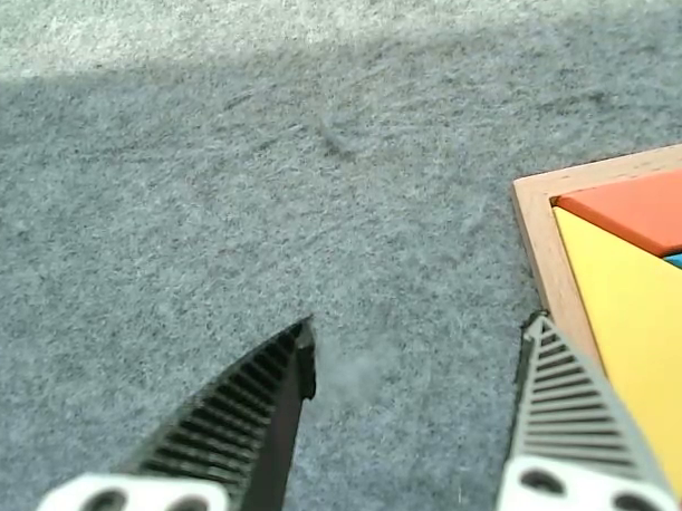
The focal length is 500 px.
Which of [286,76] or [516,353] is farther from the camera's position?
[286,76]

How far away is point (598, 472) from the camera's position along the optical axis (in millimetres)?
72

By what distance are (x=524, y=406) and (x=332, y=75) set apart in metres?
0.17

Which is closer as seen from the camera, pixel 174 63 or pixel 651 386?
pixel 651 386

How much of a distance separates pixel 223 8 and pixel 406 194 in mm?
134

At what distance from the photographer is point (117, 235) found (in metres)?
0.21

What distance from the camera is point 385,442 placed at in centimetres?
16.1

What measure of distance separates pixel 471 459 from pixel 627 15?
6.87 inches

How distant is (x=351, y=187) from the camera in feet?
0.63

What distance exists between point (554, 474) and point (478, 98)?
0.511 feet

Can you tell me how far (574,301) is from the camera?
6.10 inches

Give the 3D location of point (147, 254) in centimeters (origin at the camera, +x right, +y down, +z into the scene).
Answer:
(-7.7, 0.0, 20.2)

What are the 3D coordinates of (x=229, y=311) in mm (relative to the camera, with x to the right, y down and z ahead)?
(-41, 21, 187)

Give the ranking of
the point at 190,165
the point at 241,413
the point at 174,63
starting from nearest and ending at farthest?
the point at 241,413 < the point at 190,165 < the point at 174,63

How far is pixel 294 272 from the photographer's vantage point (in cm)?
18.7

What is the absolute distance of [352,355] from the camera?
0.17 m

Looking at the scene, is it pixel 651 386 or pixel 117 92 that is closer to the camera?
pixel 651 386

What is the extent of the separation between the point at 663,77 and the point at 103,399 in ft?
0.77

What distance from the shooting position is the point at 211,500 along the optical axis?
0.07m

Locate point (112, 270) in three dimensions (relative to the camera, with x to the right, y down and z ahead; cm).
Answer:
(-9.1, 0.6, 20.2)

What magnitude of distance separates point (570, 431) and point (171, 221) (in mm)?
168

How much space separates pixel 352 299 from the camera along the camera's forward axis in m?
0.18

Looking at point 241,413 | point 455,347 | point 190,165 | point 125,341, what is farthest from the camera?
point 190,165
